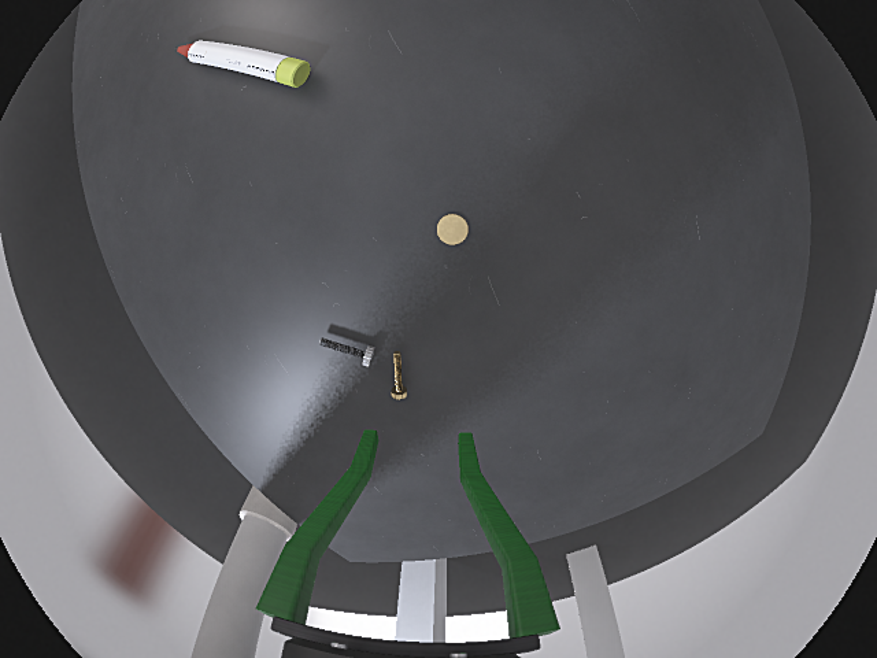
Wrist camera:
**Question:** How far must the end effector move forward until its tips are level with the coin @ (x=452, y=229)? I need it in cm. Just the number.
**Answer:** 6.6

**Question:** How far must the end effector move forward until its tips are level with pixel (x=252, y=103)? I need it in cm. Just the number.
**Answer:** 6.9

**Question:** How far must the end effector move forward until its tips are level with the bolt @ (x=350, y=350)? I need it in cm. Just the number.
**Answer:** 6.1

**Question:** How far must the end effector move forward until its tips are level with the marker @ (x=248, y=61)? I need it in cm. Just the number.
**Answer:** 5.1

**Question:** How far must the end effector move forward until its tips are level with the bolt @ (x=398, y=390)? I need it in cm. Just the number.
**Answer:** 6.2

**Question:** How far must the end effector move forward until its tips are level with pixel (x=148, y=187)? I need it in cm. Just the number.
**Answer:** 7.1

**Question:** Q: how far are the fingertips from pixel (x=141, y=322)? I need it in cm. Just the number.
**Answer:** 30.7

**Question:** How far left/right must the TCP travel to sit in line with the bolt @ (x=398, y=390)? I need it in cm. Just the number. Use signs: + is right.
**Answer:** -1.9

